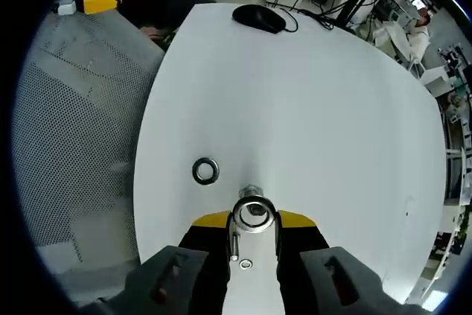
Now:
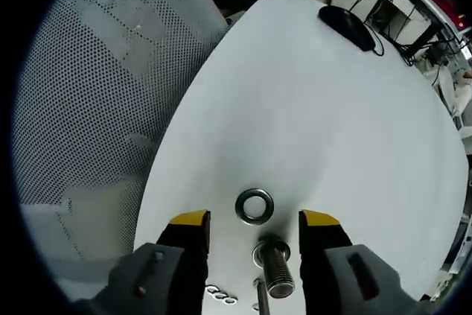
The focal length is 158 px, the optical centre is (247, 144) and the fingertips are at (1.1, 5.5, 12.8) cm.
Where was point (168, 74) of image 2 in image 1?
[126, 100]
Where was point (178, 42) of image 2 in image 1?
[126, 71]
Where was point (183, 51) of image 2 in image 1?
[132, 77]
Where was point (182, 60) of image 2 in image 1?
[134, 86]
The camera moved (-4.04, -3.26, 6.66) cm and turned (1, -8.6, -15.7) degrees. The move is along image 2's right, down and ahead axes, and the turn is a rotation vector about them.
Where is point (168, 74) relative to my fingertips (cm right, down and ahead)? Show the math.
In image 1: (126, 100)
Lens distortion: too large to triangulate
Depth by eye ≈ 15.9 cm
Right of the camera ≈ -9.5 cm
Down from the camera ≈ -8.4 cm
Offset = (right, down, depth) - fingertips = (-9.5, -8.4, 15.9) - (1.1, 5.5, 12.8) = (-10.6, -13.9, 3.1) cm
Between the fingers? no
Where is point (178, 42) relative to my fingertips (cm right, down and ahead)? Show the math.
In image 1: (126, 71)
Lens distortion: too large to triangulate
Depth by eye ≈ 14.8 cm
Right of the camera ≈ -8.4 cm
Down from the camera ≈ -12.4 cm
Offset = (right, down, depth) - fingertips = (-8.4, -12.4, 14.8) - (1.1, 5.5, 12.8) = (-9.5, -17.9, 2.0) cm
Between the fingers? no
